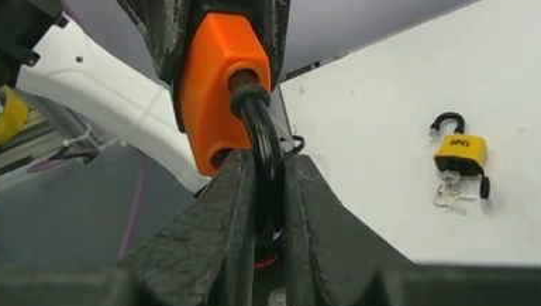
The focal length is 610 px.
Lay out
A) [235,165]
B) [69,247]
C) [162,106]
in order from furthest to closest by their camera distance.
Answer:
[69,247] → [162,106] → [235,165]

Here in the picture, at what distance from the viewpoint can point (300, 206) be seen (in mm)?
107

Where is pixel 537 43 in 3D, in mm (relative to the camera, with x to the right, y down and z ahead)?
(319, -131, 712)

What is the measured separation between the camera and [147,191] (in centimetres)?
81.1

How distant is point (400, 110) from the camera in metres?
0.73

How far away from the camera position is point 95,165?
0.88 meters

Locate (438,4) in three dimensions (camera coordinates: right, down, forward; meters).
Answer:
(0.239, -0.210, 0.846)

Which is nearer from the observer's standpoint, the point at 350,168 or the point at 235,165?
the point at 235,165

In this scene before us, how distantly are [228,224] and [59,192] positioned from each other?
0.83 meters

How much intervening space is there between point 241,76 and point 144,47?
691 mm

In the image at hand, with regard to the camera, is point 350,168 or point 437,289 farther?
point 350,168

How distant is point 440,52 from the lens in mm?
763

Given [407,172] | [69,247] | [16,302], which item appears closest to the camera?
[16,302]

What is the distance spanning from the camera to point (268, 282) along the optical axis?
0.65 meters

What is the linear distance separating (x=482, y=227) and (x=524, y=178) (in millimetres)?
68

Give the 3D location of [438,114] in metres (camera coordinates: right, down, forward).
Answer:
(0.195, -0.045, 0.705)

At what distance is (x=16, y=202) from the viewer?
90.2cm

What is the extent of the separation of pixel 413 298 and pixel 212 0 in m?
0.16

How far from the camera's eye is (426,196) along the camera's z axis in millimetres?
646

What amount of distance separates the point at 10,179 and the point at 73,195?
0.13 m

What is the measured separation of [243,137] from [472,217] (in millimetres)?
487

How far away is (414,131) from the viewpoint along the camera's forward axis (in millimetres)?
703

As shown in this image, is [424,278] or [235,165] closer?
[424,278]
